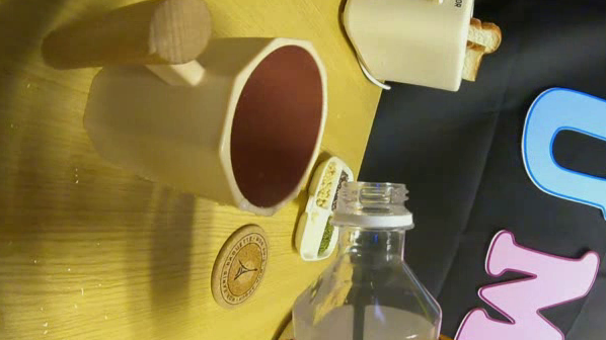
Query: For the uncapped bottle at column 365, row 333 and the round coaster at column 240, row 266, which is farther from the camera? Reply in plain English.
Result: Depth comparison of the uncapped bottle at column 365, row 333 and the round coaster at column 240, row 266: the farther is the round coaster.
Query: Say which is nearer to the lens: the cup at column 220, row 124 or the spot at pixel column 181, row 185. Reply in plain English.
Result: Measured from the camera, the closer of the cup at column 220, row 124 and the spot at pixel column 181, row 185 is the cup at column 220, row 124.
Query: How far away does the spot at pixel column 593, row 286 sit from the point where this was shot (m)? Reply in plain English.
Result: From the viewpoint of this photo, the spot at pixel column 593, row 286 is 0.497 m away.
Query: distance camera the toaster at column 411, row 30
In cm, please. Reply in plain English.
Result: The camera sees the toaster at column 411, row 30 at a depth of 34.8 cm.
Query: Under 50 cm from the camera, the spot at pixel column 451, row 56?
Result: yes
